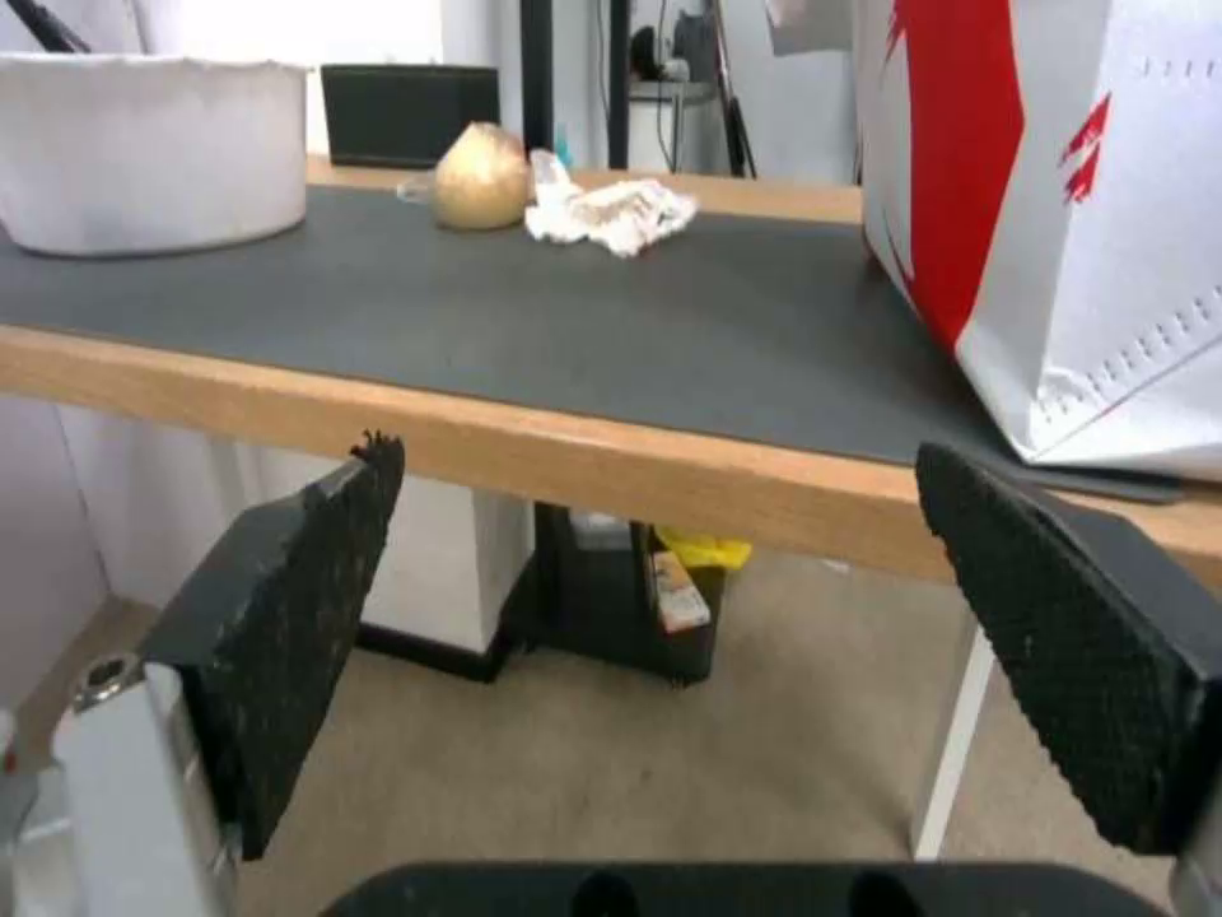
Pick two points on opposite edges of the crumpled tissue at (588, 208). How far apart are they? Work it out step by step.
True size: about 12.1 cm
Opposite edges: (535, 197), (684, 228)
Size in pixels = sqrt((684 - 535)^2 + (228 - 197)^2) = 152 px
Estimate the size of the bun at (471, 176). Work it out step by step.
True size: about 7.5 cm
Opposite edges: (435, 176), (528, 176)
Size in pixels = 528 - 435 = 93 px
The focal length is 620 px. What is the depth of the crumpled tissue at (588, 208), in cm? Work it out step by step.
Distance = focal length * true size / size in pixels = 620 * 12.1 / 152 = 49.4 cm
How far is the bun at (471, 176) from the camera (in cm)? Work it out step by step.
Distance = focal length * true size / size in pixels = 620 * 7.5 / 93 = 50.0 cm
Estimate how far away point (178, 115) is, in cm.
39.7
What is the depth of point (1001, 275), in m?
0.218
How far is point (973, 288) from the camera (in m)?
0.232
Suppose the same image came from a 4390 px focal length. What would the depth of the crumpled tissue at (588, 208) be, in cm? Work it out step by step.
Distance = focal length * true size / size in pixels = 4390 * 12.1 / 152 = 349.5 cm
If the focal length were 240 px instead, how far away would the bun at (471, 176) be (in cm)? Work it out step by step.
Distance = focal length * true size / size in pixels = 240 * 7.5 / 93 = 19.4 cm
